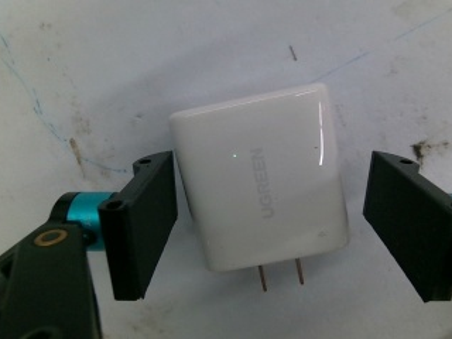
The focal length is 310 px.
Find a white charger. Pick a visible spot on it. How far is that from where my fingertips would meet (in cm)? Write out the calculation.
Where the fingertips would meet: pixel (271, 175), depth ≈ 11.2 cm
White charger: pixel (256, 141), depth ≈ 8.5 cm
Forward = object depth - fingertip depth = 8.5 - 11.2 = -2.7 cm
Right of the fingertips ≈ -0.7 cm
Down from the fingertips ≈ -1.0 cm
Total distance = √(forward² + right² + down²) = √((-2.7)² + (-0.7)² + (-1.0)²) = 3.0 cm
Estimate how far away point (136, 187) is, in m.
0.07
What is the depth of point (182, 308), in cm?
12.3
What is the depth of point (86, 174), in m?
0.11
